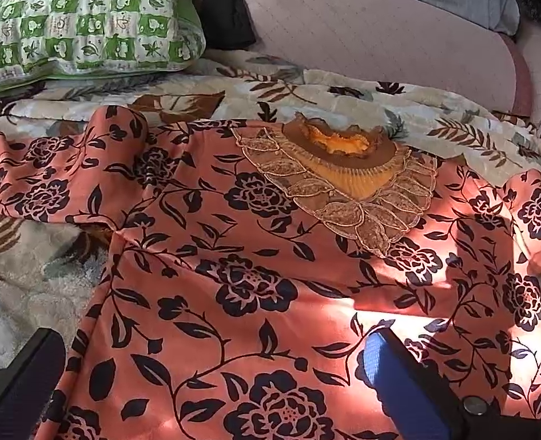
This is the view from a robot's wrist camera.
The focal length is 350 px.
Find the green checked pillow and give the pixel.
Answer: (x=66, y=30)
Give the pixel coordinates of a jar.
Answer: Not in the image.
